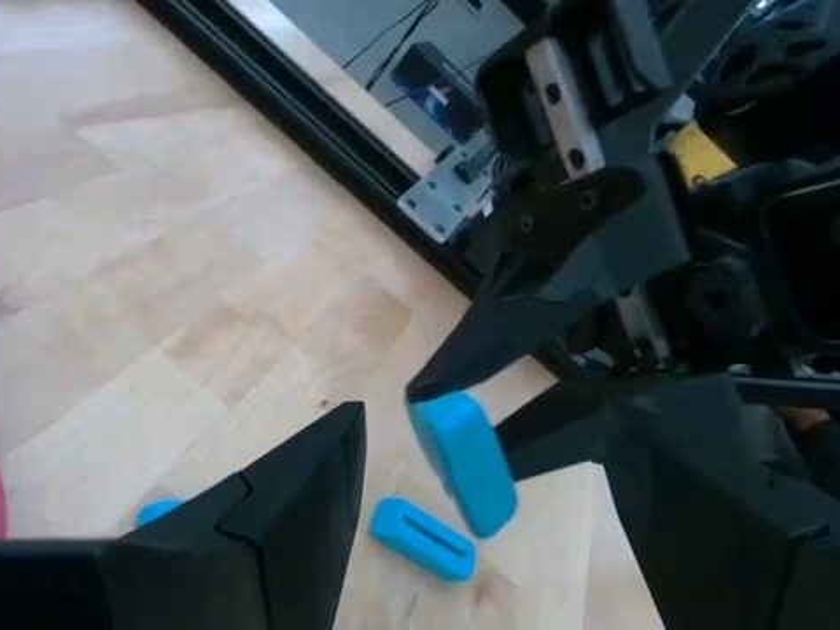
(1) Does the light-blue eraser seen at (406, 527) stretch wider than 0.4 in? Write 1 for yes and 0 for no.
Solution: 1
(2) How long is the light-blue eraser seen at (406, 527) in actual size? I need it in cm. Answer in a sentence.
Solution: The physical length of the light-blue eraser seen at (406, 527) comes to roughly 5.9 cm.
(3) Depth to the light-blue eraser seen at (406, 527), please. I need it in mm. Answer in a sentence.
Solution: From the lens, the light-blue eraser seen at (406, 527) is about 280 mm away.
